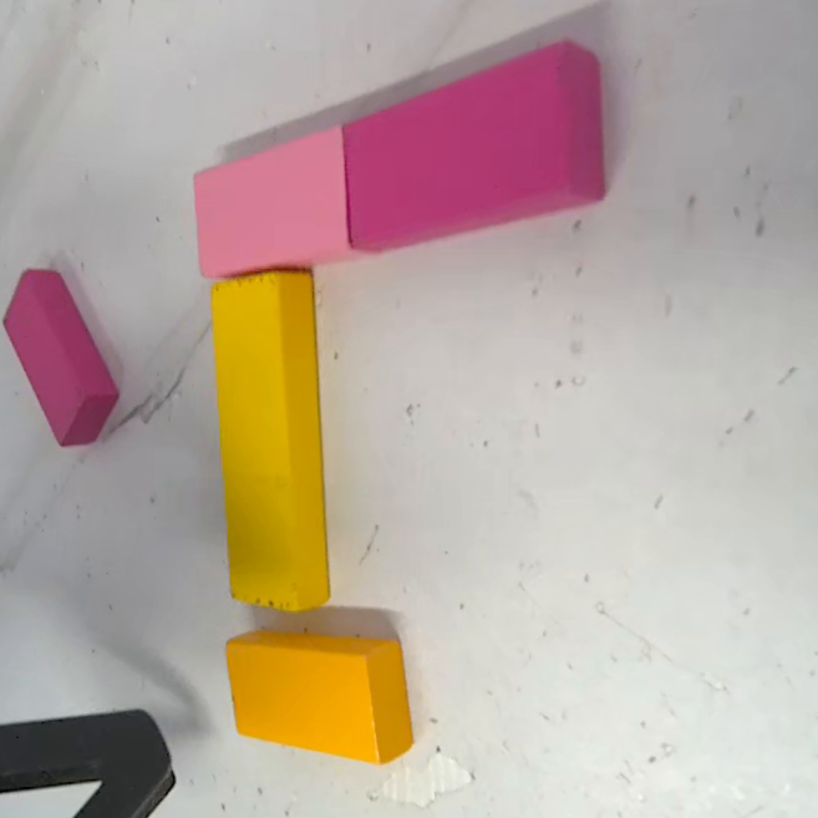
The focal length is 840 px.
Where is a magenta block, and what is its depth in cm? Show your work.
Position in the image: (492, 152)
Edges: (346, 175), (602, 116)
Span in pixels = sqrt((602 - 346)^2 + (175 - 116)^2) = 263 px
True span ≈ 6.2 cm
Distance = focal length * true span / span in pixels = 840 * 6.2 / 263 = 19.8 cm
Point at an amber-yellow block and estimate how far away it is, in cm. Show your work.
Position in the image: (318, 691)
Edges: (315, 750), (322, 637)
Span in pixels = sqrt((322 - 315)^2 + (750 - 637)^2) = 113 px
True span ≈ 3.2 cm
Distance = focal length * true span / span in pixels = 840 * 3.2 / 113 = 23.8 cm
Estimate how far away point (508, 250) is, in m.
0.198
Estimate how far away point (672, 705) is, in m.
0.185
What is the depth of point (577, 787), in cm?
20.4
